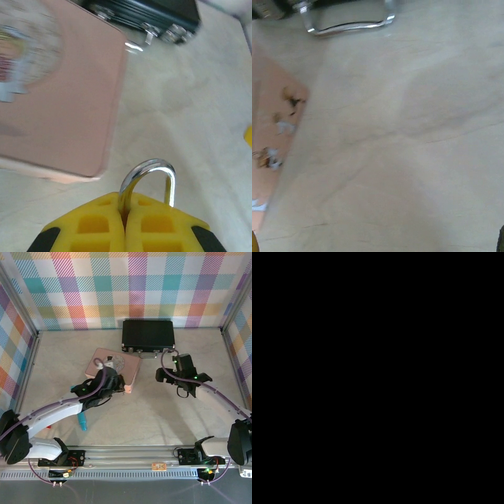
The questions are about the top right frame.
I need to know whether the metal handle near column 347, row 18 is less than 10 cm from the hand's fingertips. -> No.
